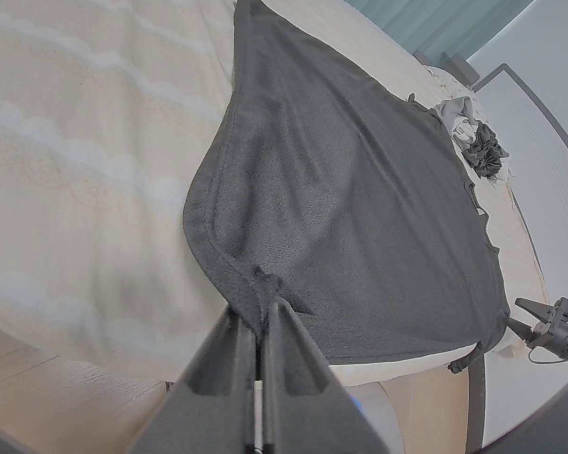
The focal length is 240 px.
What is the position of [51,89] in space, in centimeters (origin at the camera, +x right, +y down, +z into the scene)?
(-14.1, -7.6, 9.2)

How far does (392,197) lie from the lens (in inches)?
10.12

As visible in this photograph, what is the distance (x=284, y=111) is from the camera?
201 millimetres

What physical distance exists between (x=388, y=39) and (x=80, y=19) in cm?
130.0

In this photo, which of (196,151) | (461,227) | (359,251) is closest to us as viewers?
(196,151)

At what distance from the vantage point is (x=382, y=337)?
0.179 m

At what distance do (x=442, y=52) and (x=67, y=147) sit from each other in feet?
7.468

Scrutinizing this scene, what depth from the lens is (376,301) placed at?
0.189 m

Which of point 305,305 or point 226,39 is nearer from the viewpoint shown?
point 305,305

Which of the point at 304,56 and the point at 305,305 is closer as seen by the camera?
the point at 305,305

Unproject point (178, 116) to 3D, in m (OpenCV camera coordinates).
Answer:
(-0.071, -0.073, 0.144)

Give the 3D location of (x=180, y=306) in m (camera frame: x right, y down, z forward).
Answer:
(-0.048, 0.040, 0.111)

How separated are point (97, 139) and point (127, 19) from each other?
14.2cm

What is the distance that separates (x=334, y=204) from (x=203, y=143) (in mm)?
109

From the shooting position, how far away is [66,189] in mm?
91

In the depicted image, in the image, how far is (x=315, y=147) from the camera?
20.7 centimetres

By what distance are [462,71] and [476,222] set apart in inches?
66.99

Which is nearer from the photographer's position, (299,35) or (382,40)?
(299,35)

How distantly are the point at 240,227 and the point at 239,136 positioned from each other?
0.218 ft

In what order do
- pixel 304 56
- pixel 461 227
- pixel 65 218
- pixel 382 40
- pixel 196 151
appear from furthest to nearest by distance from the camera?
pixel 382 40 > pixel 461 227 > pixel 304 56 > pixel 196 151 > pixel 65 218

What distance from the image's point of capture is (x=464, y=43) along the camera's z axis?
1308 mm

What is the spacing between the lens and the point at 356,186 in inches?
8.76

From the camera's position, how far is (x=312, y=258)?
0.164 meters
